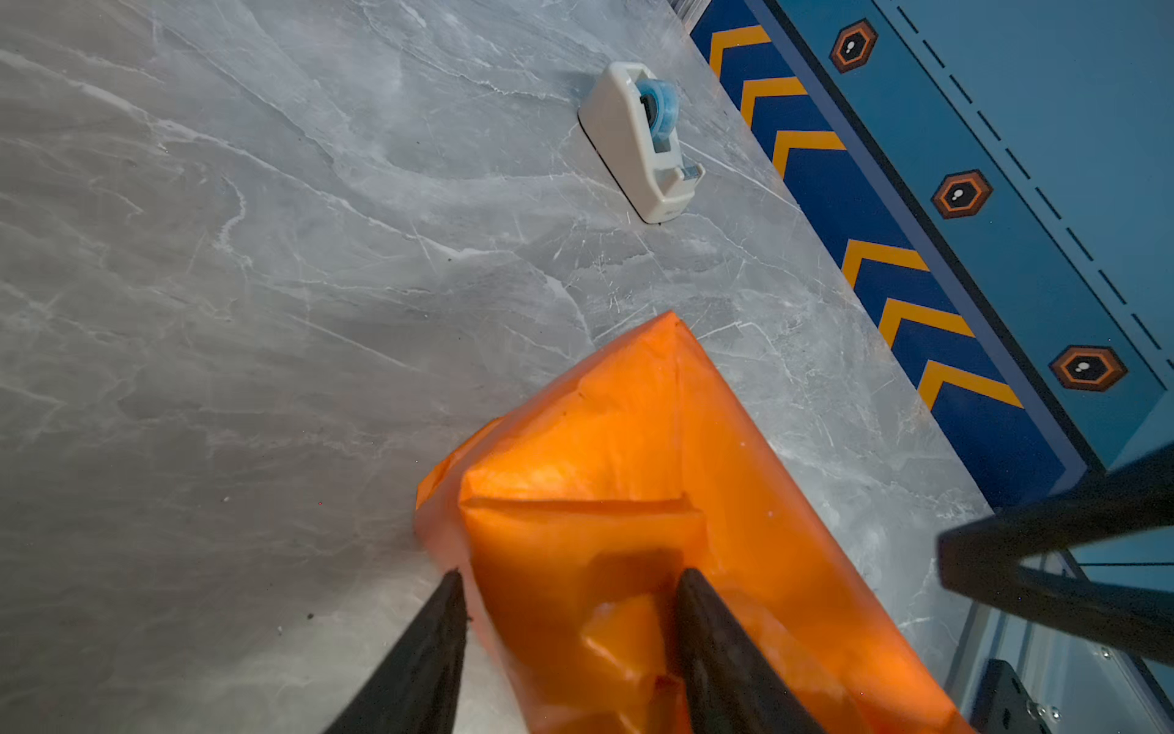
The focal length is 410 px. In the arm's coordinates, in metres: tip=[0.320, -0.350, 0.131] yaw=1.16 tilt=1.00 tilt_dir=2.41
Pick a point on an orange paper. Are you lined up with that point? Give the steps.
Orange paper: pixel (630, 480)
Spot straight below the gripper: (568, 598)
Gap right in the picture ~ 0.010 m
Gap up in the picture ~ 0.023 m
Picture right, in the arm's axes = (cos(yaw), sin(yaw)) = (cos(1.16), sin(1.16)) = (0.399, 0.917)
Picture up, in the arm's axes = (-sin(yaw), cos(yaw)) = (-0.917, 0.399)
Move = gap right * picture right + gap up * picture up = 0.010 * (0.399, 0.917) + 0.023 * (-0.917, 0.399) = (-0.017, 0.018) m
New position = tip + move = (0.320, -0.350) + (-0.017, 0.018) = (0.303, -0.332) m
Distance to move = sqrt((-0.017)**2 + 0.018**2) = 0.025 m
Lined up (within 0.02 m)? 0.025 >= 0.02, so no
